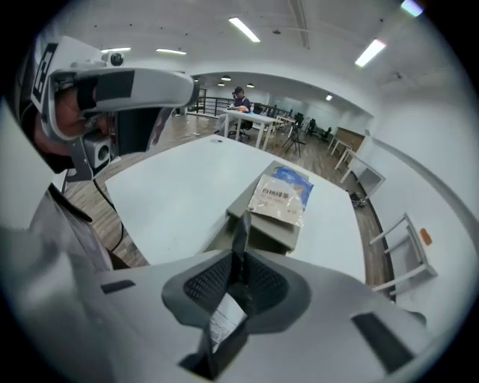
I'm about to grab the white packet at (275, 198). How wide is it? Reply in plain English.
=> Approximately 8.6 centimeters.
